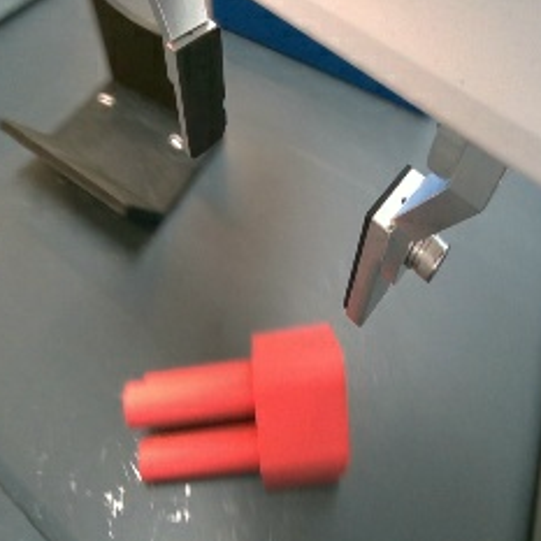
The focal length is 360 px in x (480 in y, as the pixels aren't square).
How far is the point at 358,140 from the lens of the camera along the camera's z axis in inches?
11.94

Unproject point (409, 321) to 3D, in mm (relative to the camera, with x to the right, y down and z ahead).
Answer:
(87, 24, 230)

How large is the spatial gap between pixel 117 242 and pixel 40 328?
0.063m

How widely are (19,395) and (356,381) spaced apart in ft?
0.634

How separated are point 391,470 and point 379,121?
21.6 centimetres

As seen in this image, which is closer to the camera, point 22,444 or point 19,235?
point 22,444

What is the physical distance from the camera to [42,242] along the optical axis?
24.6 cm

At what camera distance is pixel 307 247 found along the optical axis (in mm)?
253

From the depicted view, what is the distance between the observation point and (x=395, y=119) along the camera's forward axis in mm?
316

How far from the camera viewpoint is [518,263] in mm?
253

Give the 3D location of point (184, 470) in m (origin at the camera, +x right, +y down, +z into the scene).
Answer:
(-0.042, 0.074, 0.175)

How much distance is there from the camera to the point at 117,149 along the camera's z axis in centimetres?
27.9

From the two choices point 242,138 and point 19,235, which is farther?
point 242,138

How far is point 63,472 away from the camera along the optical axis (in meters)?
0.183

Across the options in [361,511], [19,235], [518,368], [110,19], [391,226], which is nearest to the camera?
[391,226]

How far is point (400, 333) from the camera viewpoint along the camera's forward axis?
0.742 feet

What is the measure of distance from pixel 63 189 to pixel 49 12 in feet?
0.681

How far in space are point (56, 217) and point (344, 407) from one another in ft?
0.736

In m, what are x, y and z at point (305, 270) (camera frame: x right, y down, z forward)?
(0.023, 0.000, 0.244)

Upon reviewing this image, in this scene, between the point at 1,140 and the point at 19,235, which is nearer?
the point at 19,235

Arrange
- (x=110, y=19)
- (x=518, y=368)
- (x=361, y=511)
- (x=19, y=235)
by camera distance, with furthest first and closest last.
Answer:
(x=110, y=19) > (x=19, y=235) > (x=518, y=368) > (x=361, y=511)

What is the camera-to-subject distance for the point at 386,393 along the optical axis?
0.209 metres
